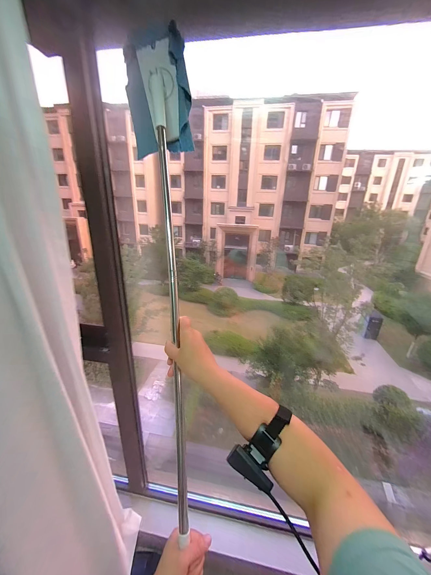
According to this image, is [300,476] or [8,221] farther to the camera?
[8,221]

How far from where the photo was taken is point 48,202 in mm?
539

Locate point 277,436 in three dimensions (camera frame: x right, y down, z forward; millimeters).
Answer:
(93, 222, 326)

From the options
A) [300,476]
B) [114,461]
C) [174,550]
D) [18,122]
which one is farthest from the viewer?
[114,461]

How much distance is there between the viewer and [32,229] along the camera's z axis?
515 mm

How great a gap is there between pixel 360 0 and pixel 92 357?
2.44 metres

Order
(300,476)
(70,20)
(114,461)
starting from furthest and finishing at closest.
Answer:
1. (114,461)
2. (70,20)
3. (300,476)

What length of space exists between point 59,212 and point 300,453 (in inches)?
28.62

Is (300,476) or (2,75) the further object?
(2,75)

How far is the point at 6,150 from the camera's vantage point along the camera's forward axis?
1.488 feet

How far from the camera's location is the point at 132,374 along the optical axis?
94.8cm

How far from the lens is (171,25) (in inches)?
20.04

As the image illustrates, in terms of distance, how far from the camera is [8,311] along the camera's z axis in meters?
0.52

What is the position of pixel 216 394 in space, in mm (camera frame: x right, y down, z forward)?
(2, 190, 386)

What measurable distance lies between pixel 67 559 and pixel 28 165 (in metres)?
1.39

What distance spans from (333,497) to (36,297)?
69.1 cm

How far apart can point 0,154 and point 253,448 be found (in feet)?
2.40

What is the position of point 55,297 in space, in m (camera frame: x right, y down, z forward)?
(-0.421, 0.027, 0.573)

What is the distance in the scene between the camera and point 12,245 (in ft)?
1.59

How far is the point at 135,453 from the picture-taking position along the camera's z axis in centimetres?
109.6

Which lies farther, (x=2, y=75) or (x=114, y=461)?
(x=114, y=461)

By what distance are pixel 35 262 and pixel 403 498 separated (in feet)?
5.95

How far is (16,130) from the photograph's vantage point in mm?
458
